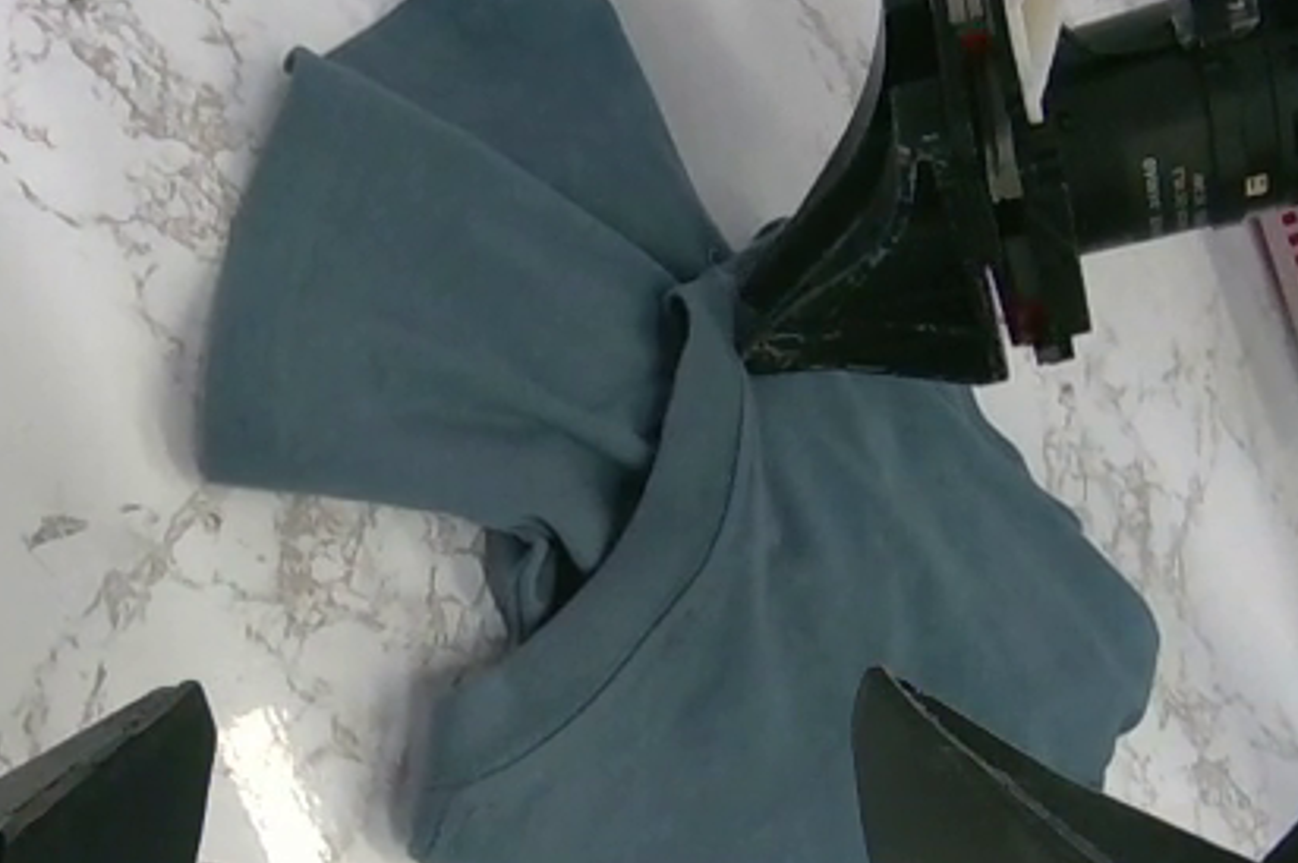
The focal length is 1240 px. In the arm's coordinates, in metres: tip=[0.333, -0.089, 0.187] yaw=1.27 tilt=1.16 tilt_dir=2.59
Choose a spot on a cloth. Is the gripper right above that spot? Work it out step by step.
Cloth: at (474, 322)
Spot straight below the gripper: (173, 771)
Error right in the picture ≈ 0.069 m
Error up in the picture ≈ 0.122 m
Picture right, in the arm's axes = (cos(yaw), sin(yaw)) = (cos(1.27), sin(1.27)) = (0.296, 0.955)
Picture up, in the arm's axes = (-sin(yaw), cos(yaw)) = (-0.955, 0.296)
Move = error right × picture right + error up × picture up = 0.069 × (0.296, 0.955) + 0.122 × (-0.955, 0.296) = (-0.096, 0.102) m
Goal = tip + move = (0.333, -0.089) + (-0.096, 0.102) = (0.237, 0.013) m
Distance to move = √((-0.096)² + 0.102²) = 0.140 m
Lined up (within 0.02 m)? 0.140 ≥ 0.02, so no
